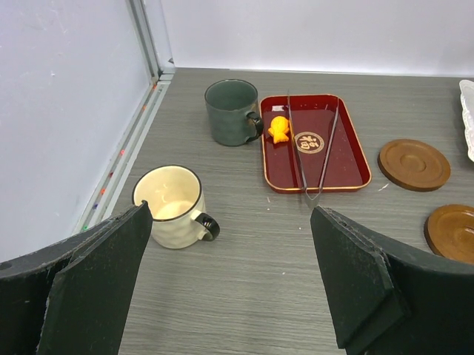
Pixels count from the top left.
If the robot picked up the mug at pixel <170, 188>, it would carry it to the coaster at pixel <410, 163> by moving it to the right in the frame.
Best lateral move for the gripper to clear the dark red tray at pixel <348, 173>: left.
